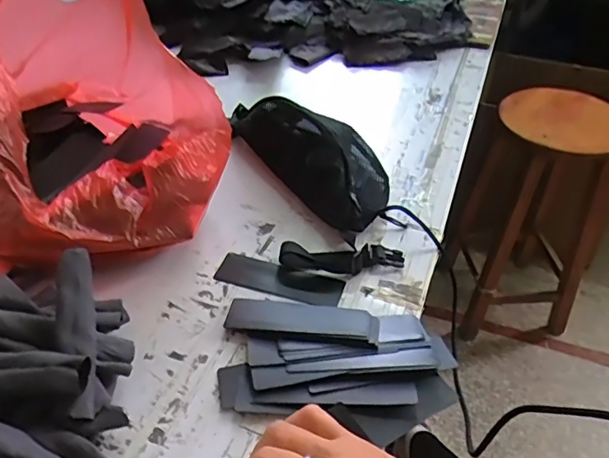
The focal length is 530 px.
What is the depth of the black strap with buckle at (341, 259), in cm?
62.4
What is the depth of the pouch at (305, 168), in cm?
74.8
